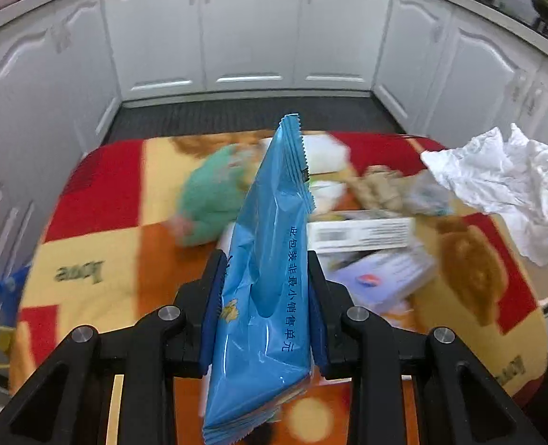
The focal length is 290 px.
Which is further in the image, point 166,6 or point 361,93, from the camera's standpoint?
point 361,93

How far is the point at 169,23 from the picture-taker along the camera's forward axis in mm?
1014

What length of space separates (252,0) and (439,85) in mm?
871

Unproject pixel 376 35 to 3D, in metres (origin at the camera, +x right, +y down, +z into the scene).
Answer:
(0.539, -0.931, 1.195)

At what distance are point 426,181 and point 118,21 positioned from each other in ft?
4.489

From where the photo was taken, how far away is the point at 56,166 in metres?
0.695

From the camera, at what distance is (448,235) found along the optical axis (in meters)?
0.298

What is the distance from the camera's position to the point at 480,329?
0.226m

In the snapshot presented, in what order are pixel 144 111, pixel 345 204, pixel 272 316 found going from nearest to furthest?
pixel 272 316, pixel 345 204, pixel 144 111

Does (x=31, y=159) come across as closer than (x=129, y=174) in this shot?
No

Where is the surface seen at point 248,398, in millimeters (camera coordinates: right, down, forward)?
(-7, 52, 75)

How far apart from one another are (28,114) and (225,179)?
69.2 cm

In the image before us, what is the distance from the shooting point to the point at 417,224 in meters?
0.307

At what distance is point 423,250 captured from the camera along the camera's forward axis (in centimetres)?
26.2

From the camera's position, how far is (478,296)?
0.820ft

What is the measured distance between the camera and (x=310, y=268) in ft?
0.342

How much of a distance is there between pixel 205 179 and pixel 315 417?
0.740ft
